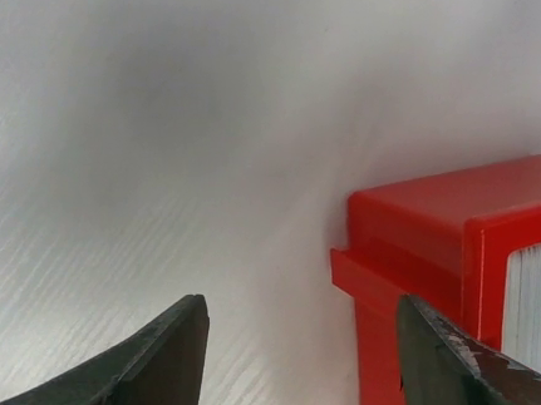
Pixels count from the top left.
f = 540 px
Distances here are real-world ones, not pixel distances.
What is the direct line distance between the spot at pixel (495, 108) and the spot at pixel (93, 203)? Tell me briefly.
roughly 158 millimeters
Give the depth of the spot at pixel (60, 3) relative to the camera. Tell me briefly.
151 millimeters, roughly.
What's the depth to the spot at pixel (93, 203)? Tell me briefly.
About 164 millimeters from the camera.
Give me the range from the camera to the spot at pixel (275, 341). Tell me briefly.
Somewhere near 198 millimeters.
Need the camera-distance difference: the spot at pixel (111, 317) minus the spot at pixel (478, 388). Answer in a sentence.
The gap is 93 millimeters.
